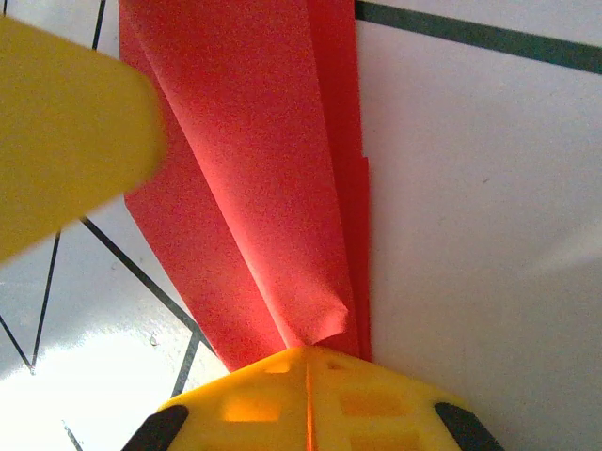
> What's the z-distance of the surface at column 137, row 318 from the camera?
Relative to the camera, the surface at column 137, row 318 sits at a depth of 139 millimetres.
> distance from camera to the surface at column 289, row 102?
The surface at column 289, row 102 has a depth from the camera of 85 millimetres.
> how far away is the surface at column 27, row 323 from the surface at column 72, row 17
The surface at column 72, row 17 and the surface at column 27, row 323 are 155 millimetres apart.
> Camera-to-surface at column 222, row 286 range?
The surface at column 222, row 286 has a depth from the camera of 109 millimetres.
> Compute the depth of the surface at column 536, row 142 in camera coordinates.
The distance between the lens and the surface at column 536, row 142 is 66 millimetres.
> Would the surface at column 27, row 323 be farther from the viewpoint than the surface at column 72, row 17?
Yes.
